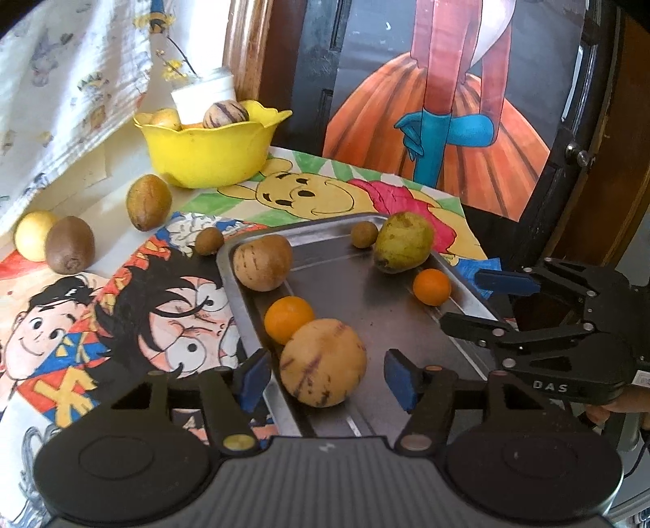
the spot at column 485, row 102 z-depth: 552 millimeters
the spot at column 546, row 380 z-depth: 117 millimeters
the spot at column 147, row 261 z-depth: 242 millimeters
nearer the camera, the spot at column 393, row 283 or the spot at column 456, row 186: The spot at column 393, row 283
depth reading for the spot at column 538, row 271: 194 millimeters
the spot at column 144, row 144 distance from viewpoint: 370 millimeters
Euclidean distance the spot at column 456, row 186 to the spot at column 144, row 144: 702 millimeters
